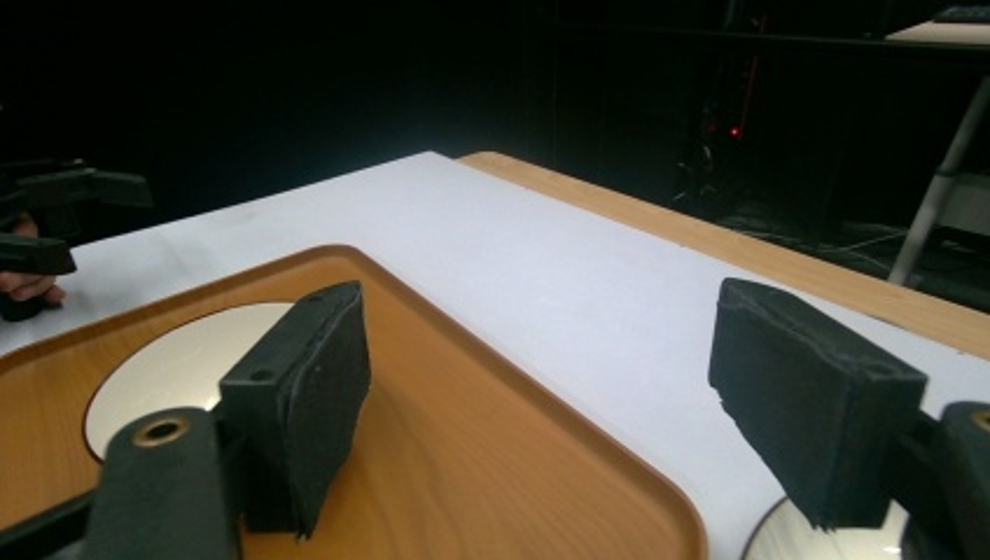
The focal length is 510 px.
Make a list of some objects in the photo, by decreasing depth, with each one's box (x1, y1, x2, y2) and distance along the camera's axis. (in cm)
1. brown wooden tray: [0, 245, 707, 558]; 26.5 cm
2. white plate: [84, 303, 292, 460]; 25.7 cm

